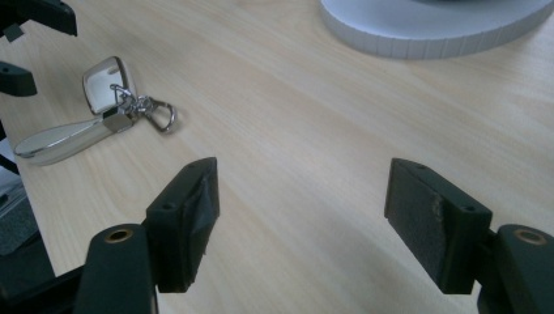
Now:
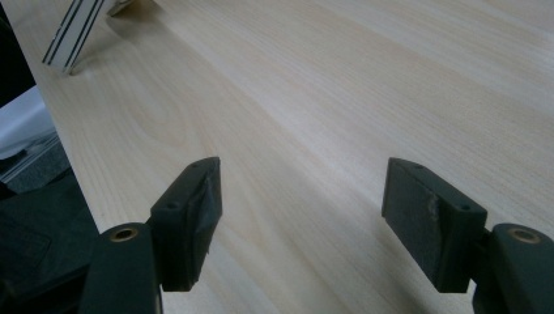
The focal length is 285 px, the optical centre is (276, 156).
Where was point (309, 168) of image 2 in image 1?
[268, 247]
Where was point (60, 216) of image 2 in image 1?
[39, 283]
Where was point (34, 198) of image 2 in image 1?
[13, 264]
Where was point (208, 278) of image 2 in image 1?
out of view
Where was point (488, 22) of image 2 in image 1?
[427, 99]
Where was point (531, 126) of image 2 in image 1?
hidden
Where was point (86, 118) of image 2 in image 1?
[63, 194]
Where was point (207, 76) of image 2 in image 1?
[177, 151]
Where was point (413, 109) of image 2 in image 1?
[363, 185]
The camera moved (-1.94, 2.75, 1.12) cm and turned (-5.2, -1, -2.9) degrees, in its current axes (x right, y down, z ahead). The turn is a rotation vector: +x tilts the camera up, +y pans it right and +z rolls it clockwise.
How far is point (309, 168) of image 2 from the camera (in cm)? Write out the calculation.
In image 1: (268, 247)
Lens distortion: small
Without the rotation = (268, 247) rotated by (5.2, 1, 2.9) degrees = (269, 219)
Parallax in y = 219 − 168 = 51 px
Pixels from centre = 219 − 156 = 63 px
Depth = (focal length × move down − pixels from centre × move ahead) ÷ parallax = (285 × 2.75 − 63 × 1.12) ÷ 51 = (783.75 − 70.56) ÷ 51 = 713.19 ÷ 51 = 14.0 cm
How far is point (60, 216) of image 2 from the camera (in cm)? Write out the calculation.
In image 1: (39, 283)
Lens distortion: small
Without the rotation = (39, 283) rotated by (5.2, 1, 2.9) degrees = (50, 240)
Parallax in y = 240 − 216 = 24 px
Pixels from centre = 240 − 156 = 84 px
Depth = (focal length × move down − pixels from centre × move ahead) ÷ parallax = (285 × 2.75 − 84 × 1.12) ÷ 24 = (783.75 − 94.08) ÷ 24 = 689.67 ÷ 24 = 28.7 cm
